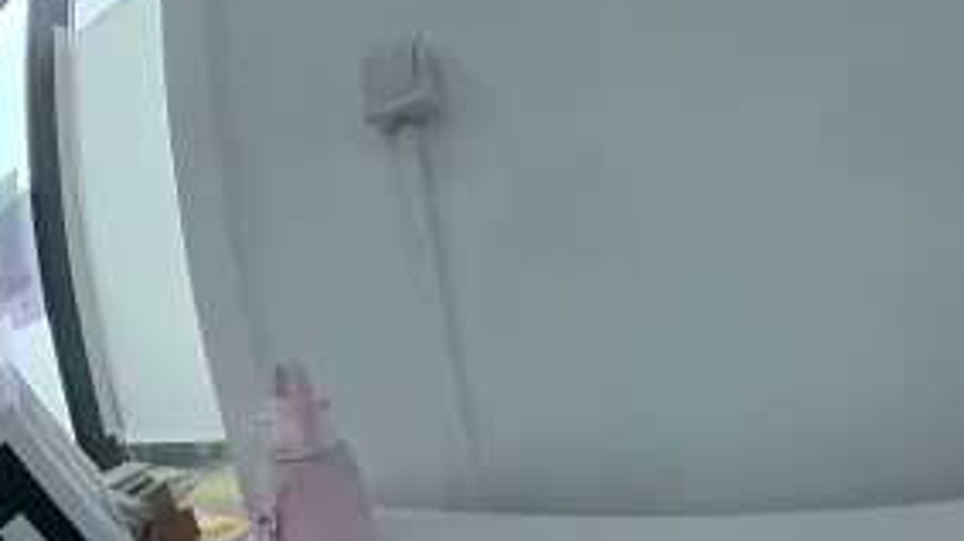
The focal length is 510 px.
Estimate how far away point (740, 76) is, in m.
0.47
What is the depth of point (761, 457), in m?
0.51
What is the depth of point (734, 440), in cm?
51.8
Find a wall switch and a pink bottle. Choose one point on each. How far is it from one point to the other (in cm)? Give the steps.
Wall switch: at (396, 73), depth ≈ 53.7 cm
Pink bottle: at (321, 501), depth ≈ 44.6 cm
Offset across the image ≈ 45.1 cm
Depth offset = 53.7 - 44.6 = 9.1 cm
Distance = sqrt(offset across the image^2 + depth offset^2) = sqrt(45.1^2 + 9.1^2) = 46.0 cm
